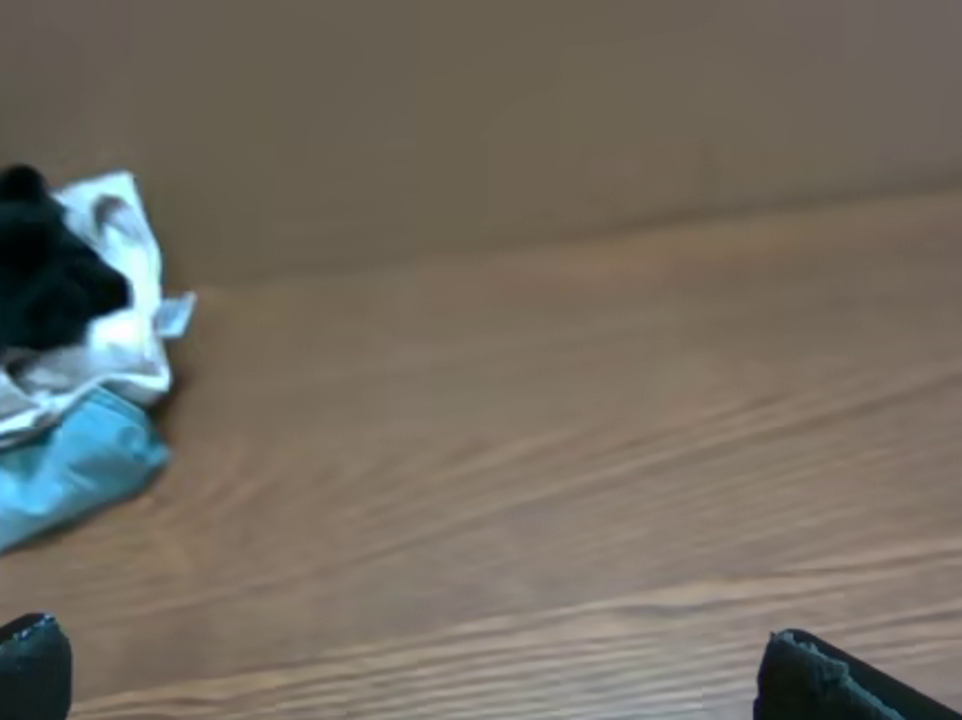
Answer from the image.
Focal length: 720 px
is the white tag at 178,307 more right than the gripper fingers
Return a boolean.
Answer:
false
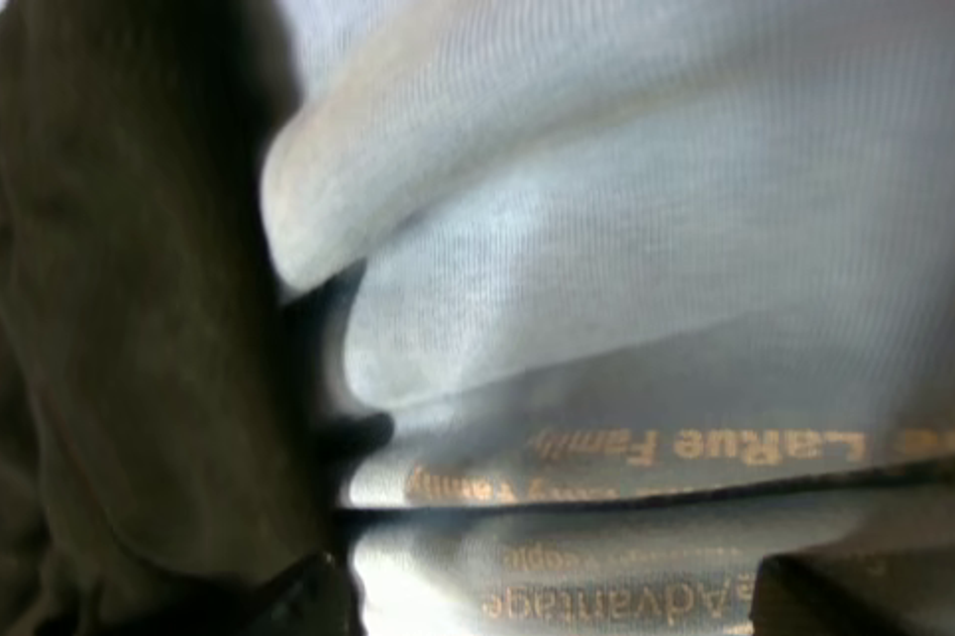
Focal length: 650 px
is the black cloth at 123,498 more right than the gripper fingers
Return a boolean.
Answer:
false
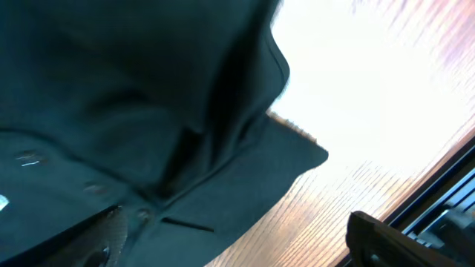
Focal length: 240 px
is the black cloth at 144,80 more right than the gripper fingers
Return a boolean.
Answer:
false
